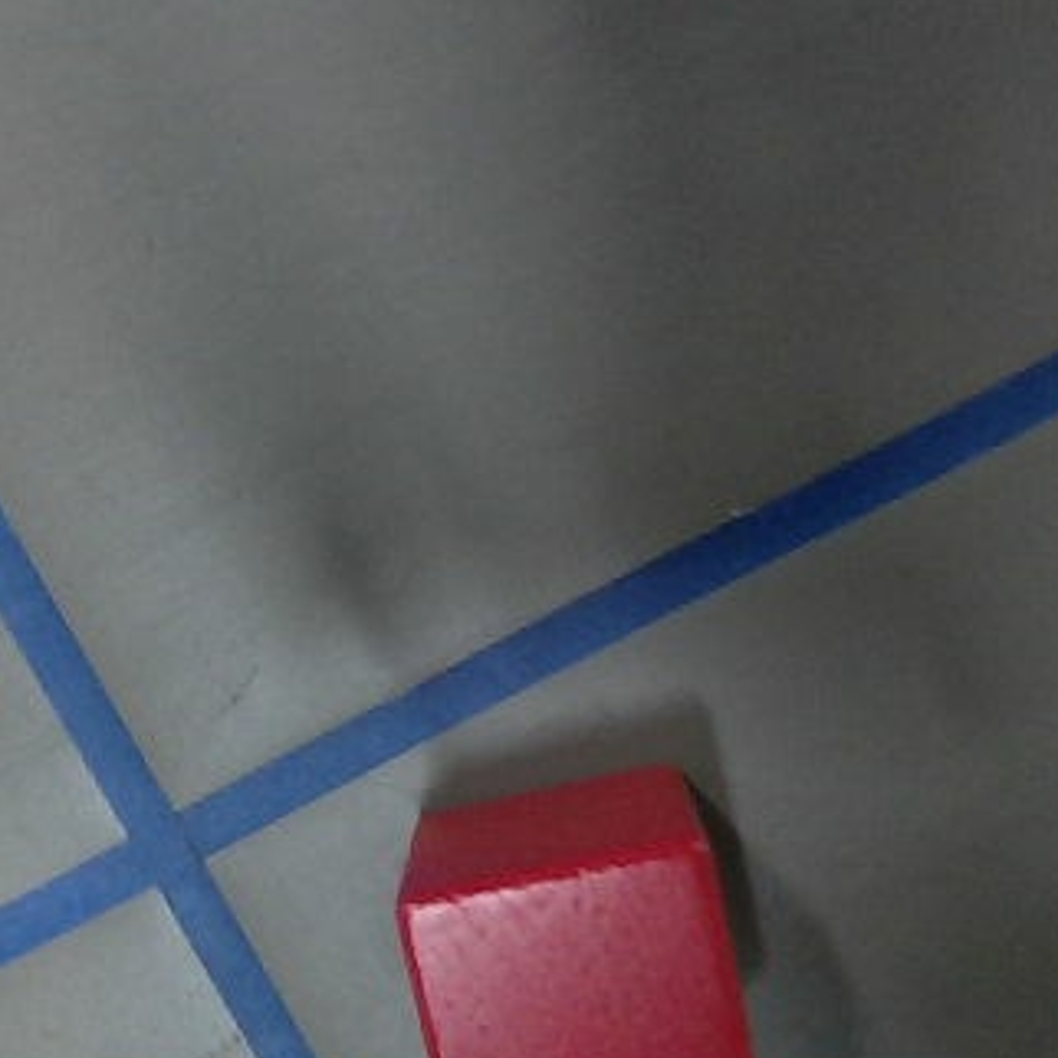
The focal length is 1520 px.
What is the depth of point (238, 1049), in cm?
28.2
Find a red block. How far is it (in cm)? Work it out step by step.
Position in the image: (566, 928)
Edges: (421, 1010), (729, 945)
Size in the image = sqrt((729 - 421)^2 + (1010 - 945)^2) = 315 px
Actual size ≈ 4.7 cm
Depth = focal length * actual size / size in the image = 1520 * 4.7 / 315 = 22.7 cm
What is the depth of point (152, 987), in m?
0.280
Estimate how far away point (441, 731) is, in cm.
27.3
